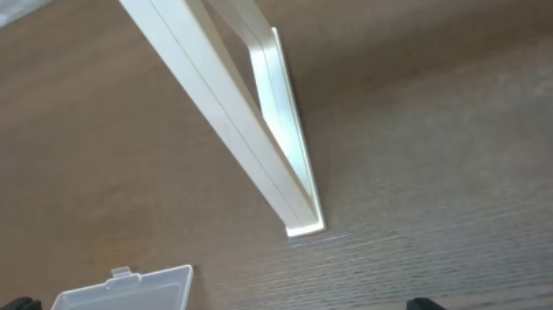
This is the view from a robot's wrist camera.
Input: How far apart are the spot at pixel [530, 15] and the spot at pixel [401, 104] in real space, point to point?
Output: 9.9 cm
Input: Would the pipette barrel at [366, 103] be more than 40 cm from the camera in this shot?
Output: The camera can't see the pipette barrel from here.
